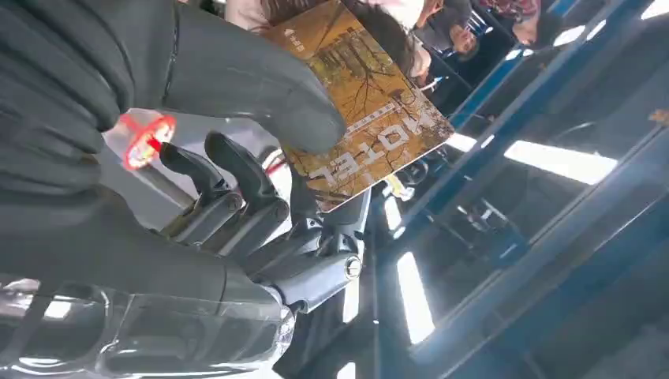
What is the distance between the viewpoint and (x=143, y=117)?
0.453m

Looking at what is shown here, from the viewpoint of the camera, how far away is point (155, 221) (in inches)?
50.17

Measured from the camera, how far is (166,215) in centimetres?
130.9
